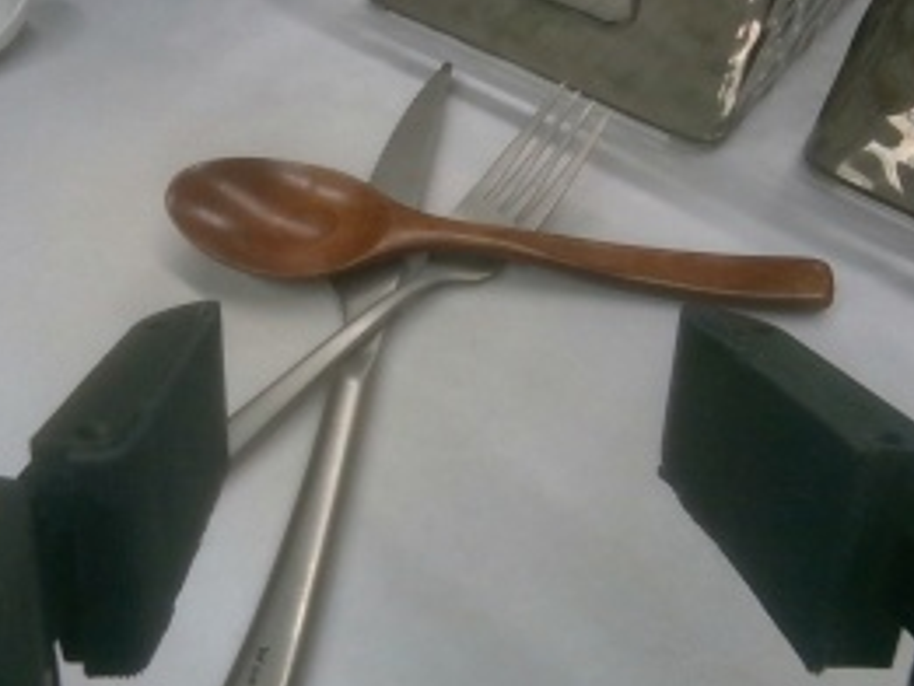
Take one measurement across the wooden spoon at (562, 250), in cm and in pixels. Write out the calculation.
True size ≈ 18.2 cm
Endpoints: (165, 206), (830, 280)
Apparent size = √((830 - 165)² + (280 - 206)²) = 669 px
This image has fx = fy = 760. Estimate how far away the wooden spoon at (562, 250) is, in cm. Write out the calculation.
Depth = focal length × true size / apparent size = 760 × 18.2 / 669 = 20.7 cm
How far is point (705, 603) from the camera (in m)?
0.162
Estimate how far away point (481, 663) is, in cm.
16.1
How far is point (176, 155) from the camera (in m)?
0.262
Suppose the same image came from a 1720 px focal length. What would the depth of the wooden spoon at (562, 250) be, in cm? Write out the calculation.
Depth = focal length × true size / apparent size = 1720 × 18.2 / 669 = 46.8 cm
